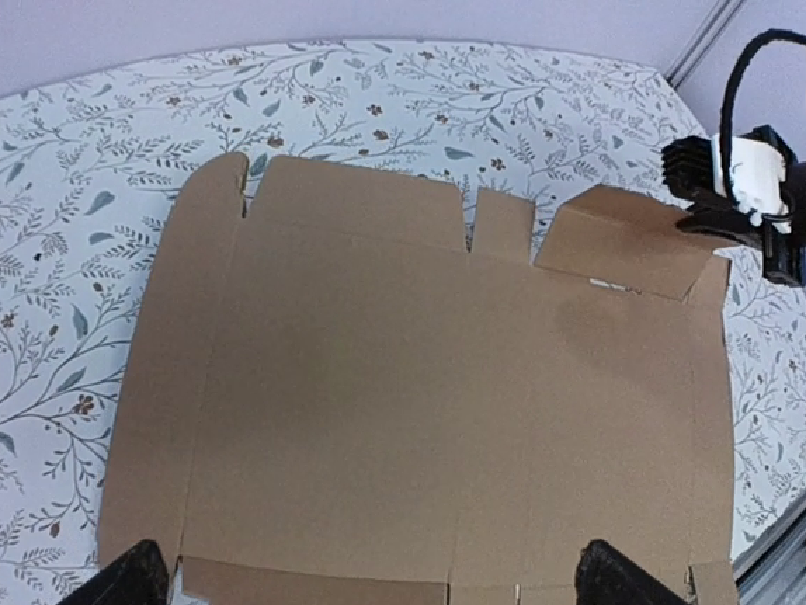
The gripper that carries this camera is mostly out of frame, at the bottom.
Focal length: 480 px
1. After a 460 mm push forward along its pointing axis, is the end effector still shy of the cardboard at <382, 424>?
No.
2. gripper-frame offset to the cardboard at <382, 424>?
7 mm to the right; 109 mm down; 206 mm forward.
